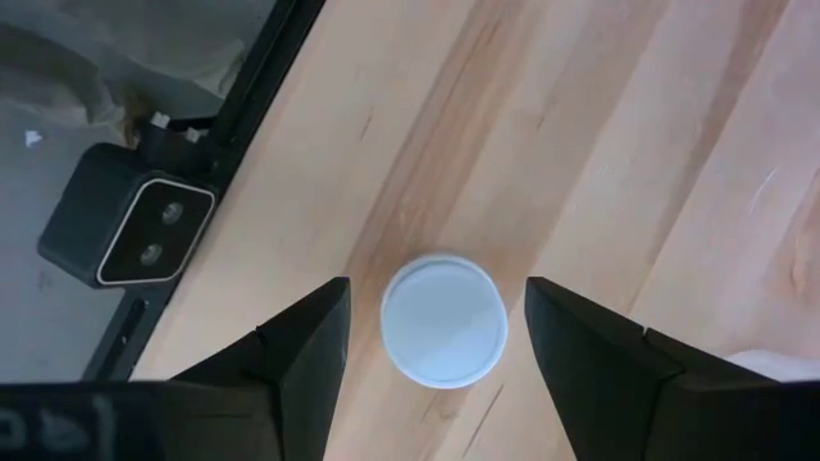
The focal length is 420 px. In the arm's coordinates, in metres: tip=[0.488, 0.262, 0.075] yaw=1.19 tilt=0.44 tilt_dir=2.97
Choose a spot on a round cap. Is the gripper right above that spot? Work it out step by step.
Round cap: at (442, 305)
Spot straight below the gripper: (446, 298)
Offset right in the image ~ -0.001 m
Offset up in the image ~ -0.002 m
Image right, in the arm's axes = (cos(yaw), sin(yaw)) = (cos(1.19), sin(1.19)) = (0.372, 0.928)
Image up, in the arm's axes = (-sin(yaw), cos(yaw)) = (-0.928, 0.372)
Move = offset right * image right + offset up * image up = -0.001 * (0.372, 0.928) + (-0.002) * (-0.928, 0.372) = (0.001, -0.002) m
Target = tip + move = (0.488, 0.262) + (0.001, -0.002) = (0.489, 0.260) m
Distance to move = sqrt(0.001**2 + (-0.002)**2) = 0.002 m
Lined up (within 0.02 m)? 0.002 < 0.02, so yes
